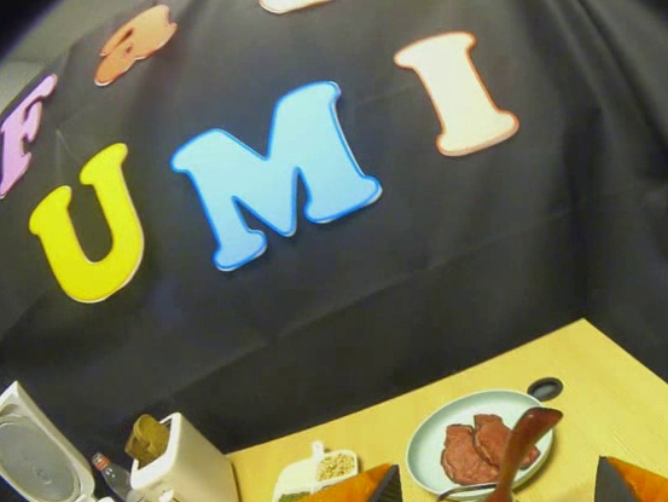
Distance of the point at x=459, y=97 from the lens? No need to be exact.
27 inches from the camera.

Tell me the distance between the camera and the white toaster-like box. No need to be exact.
Approximately 20 inches.

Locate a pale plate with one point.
x=429, y=442

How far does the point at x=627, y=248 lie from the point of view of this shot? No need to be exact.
That's 24 inches.

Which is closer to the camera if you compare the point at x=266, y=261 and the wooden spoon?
The wooden spoon is closer.

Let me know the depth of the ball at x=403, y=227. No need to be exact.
No ball in view, so I can't say.

